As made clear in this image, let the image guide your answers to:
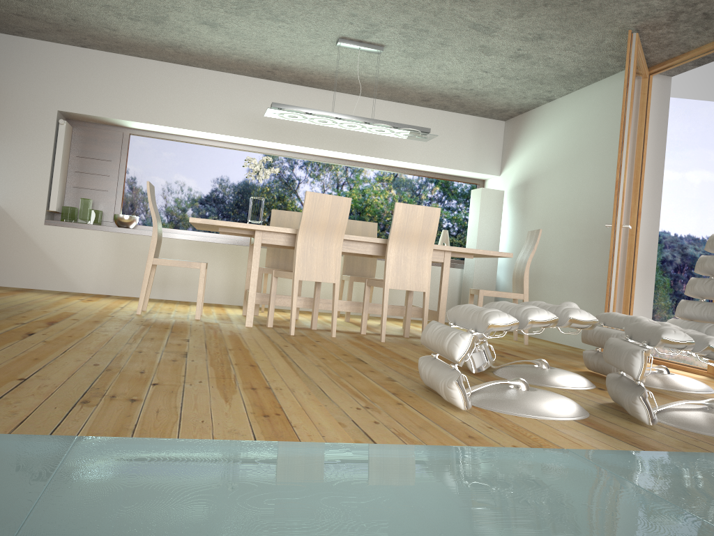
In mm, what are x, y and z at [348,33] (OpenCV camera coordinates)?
(-72, -1796, 5136)

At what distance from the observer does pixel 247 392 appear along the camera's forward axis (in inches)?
91.2

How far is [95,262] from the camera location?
6.23m

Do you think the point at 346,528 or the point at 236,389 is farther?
the point at 236,389

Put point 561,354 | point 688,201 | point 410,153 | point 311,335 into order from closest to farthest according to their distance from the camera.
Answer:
1. point 311,335
2. point 561,354
3. point 410,153
4. point 688,201

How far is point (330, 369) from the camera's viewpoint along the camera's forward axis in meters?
3.03

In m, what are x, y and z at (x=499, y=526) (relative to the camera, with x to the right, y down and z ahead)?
(0.29, 0.57, 1.27)

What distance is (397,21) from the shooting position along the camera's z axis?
4.80 meters

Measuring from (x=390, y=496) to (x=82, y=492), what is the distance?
643 mm

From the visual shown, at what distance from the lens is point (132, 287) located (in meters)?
6.31

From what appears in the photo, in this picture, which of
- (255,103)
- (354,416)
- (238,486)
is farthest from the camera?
(255,103)

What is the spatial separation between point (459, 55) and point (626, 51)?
4.39 feet

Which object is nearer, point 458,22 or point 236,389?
point 236,389

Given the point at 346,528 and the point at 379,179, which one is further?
the point at 379,179

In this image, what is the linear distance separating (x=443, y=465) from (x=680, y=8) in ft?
12.5

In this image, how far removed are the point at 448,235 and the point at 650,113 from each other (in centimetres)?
266

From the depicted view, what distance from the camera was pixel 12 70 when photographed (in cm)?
605

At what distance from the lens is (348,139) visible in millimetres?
6907

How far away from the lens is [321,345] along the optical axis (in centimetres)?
392

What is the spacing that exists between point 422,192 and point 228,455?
6.25 m

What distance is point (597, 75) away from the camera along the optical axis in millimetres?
5549

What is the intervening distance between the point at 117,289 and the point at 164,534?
560 cm

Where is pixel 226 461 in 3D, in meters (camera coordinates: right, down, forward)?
(-0.32, 0.52, 1.51)
